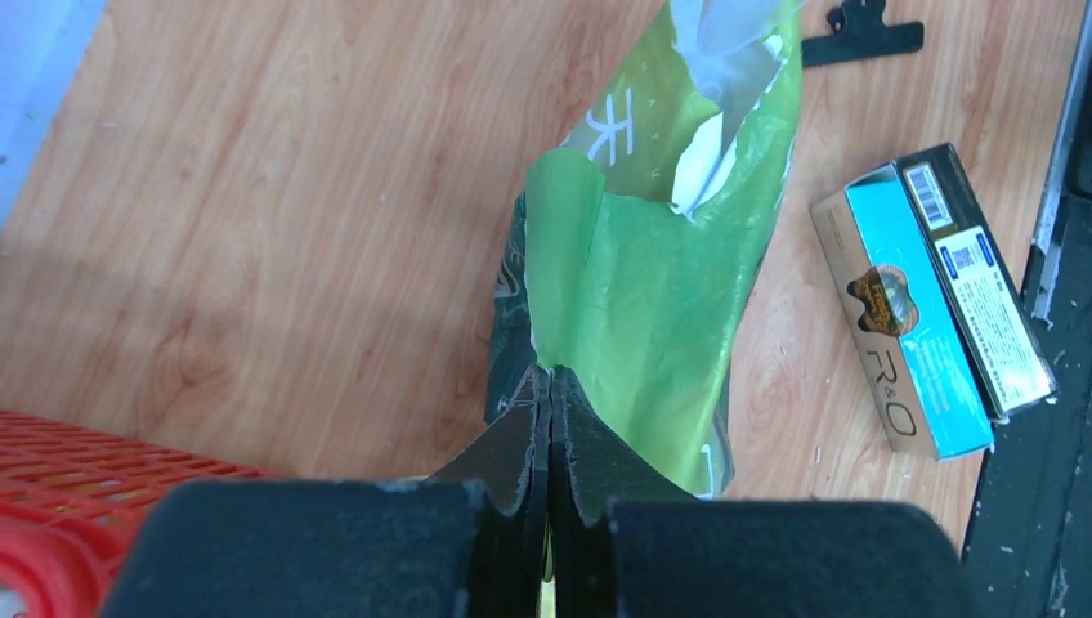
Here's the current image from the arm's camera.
how long is the box actually, not in the image
I need it in meters. Return JSON.

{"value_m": 0.19}

If you measured straight from the bag at 649,200 to the box at 957,370 with a ruler, what would you get, in meters? Return JSON.

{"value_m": 0.29}

In terms of depth, which comes first from the camera: the box or the bag? Return JSON.

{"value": "bag"}

